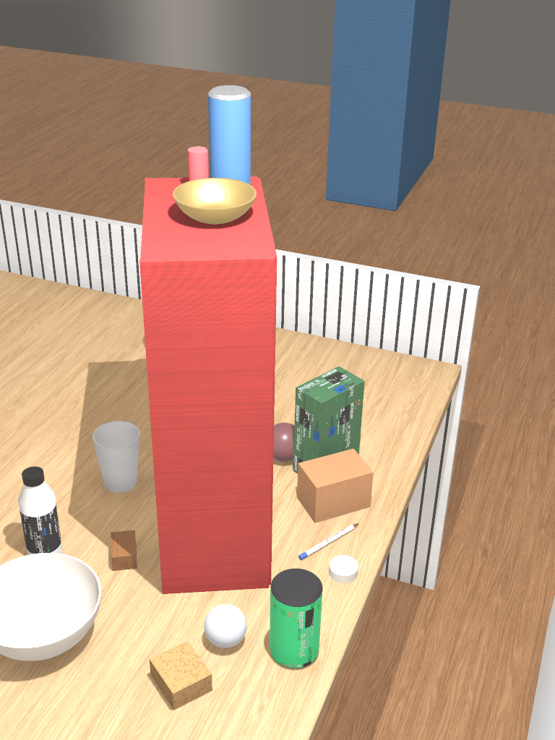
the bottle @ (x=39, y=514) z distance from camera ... 134 centimeters
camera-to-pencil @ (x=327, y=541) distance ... 142 centimeters
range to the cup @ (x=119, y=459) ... 148 centimeters
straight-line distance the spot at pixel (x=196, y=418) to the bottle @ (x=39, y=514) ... 32 centimeters
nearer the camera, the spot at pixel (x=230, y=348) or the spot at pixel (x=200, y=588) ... the spot at pixel (x=230, y=348)
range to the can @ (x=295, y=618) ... 118 centimeters
